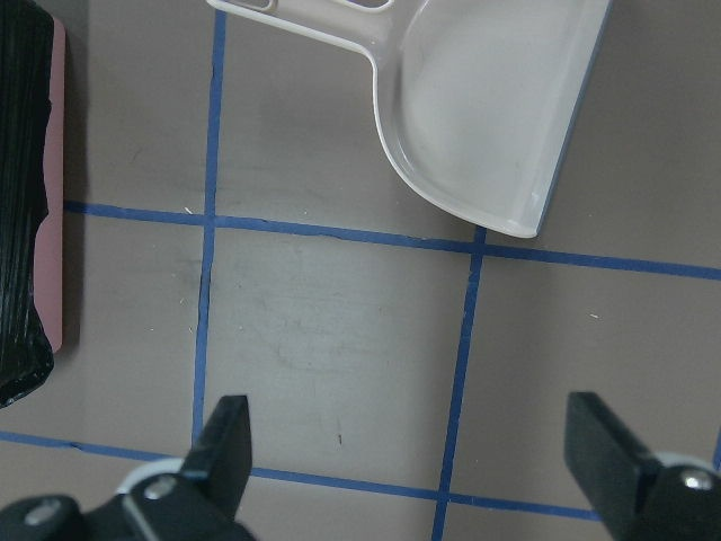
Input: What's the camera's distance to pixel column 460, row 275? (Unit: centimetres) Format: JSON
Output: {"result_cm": 46.0}
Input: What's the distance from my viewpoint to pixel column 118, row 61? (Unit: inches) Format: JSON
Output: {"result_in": 17.8}
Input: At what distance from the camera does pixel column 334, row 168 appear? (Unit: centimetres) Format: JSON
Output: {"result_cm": 45.4}
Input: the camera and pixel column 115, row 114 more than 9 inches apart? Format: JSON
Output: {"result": true}
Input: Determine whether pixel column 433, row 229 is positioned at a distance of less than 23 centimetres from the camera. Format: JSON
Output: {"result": false}
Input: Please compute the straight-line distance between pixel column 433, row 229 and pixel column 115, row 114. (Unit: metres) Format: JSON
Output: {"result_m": 0.295}
